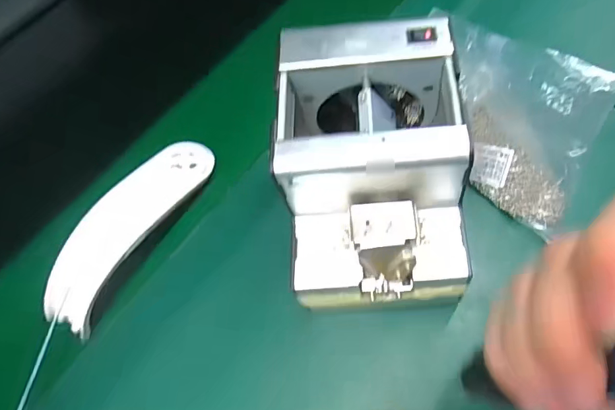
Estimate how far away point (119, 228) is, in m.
0.374
